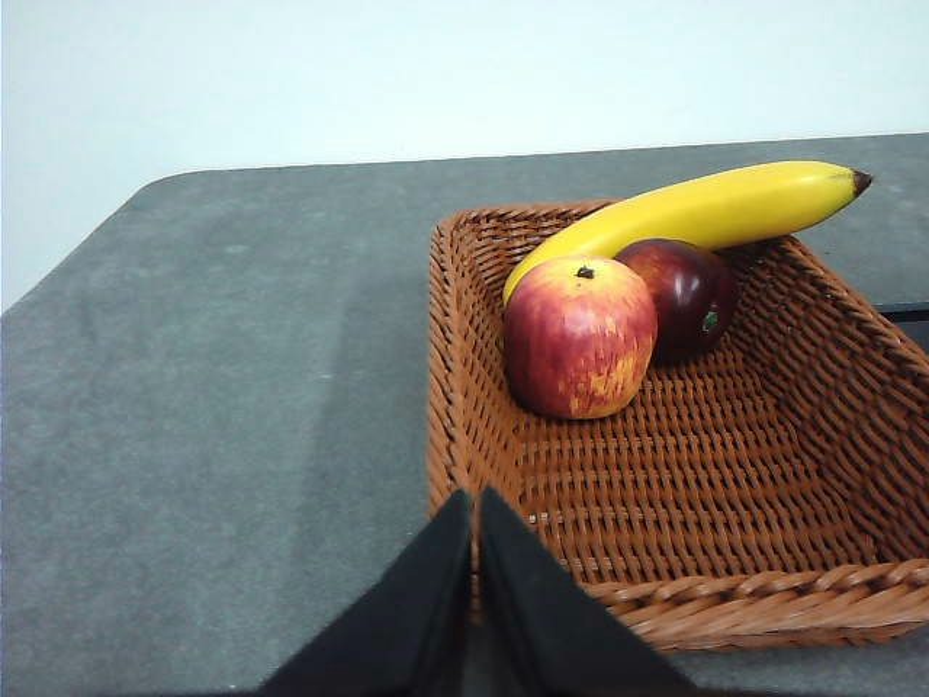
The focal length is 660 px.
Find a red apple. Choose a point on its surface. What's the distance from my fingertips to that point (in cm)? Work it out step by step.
Where the fingertips would meet: at (480, 507), depth ≈ 12.3 cm
Red apple: at (578, 318), depth ≈ 27.8 cm
Ahead = object depth − fingertip depth = 27.8 − 12.3 = 15.5 cm
Right of the fingertips ≈ 4.2 cm
Down from the fingertips ≈ -4.3 cm
Total distance = √(ahead² + right² + down²) = √(15.5² + 4.2² + (-4.3)²) = 16.6 cm
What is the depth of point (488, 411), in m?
0.28
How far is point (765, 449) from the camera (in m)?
0.30
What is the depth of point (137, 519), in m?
0.28
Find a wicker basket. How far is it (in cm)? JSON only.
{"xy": [746, 508], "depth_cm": 26.7}
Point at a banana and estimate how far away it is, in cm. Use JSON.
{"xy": [772, 199], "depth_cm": 33.5}
